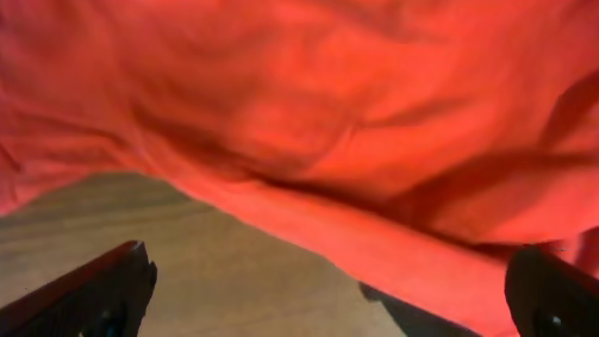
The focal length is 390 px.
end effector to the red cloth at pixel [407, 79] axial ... 7.3 inches
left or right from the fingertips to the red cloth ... Right
